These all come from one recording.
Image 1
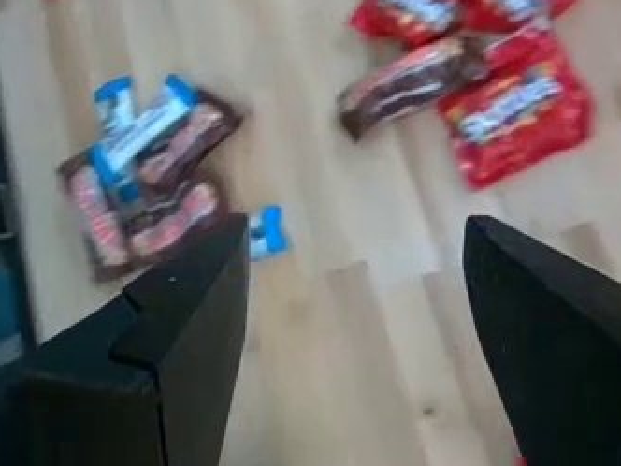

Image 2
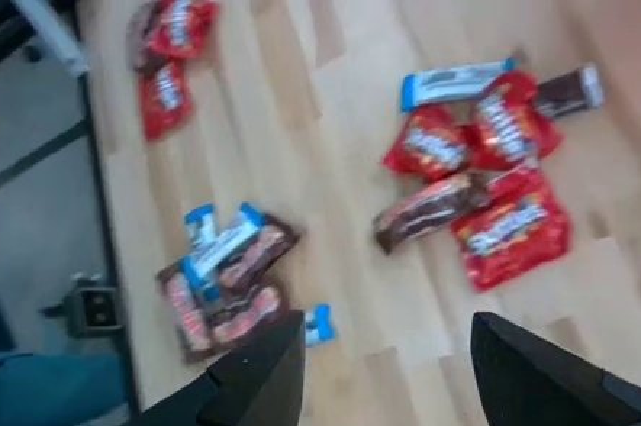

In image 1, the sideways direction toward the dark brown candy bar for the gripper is right.
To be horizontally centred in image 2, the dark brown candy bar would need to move left.
